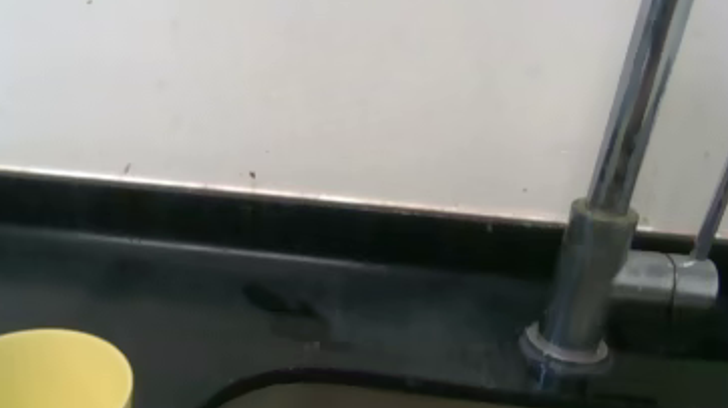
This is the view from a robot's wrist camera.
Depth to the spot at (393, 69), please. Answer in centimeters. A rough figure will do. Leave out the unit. 48
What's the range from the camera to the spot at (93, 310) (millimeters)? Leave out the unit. 419
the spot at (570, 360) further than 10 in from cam Yes.
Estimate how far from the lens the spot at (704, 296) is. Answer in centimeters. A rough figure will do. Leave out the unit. 41
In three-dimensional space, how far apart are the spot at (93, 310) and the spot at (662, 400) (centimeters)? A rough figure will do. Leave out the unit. 36
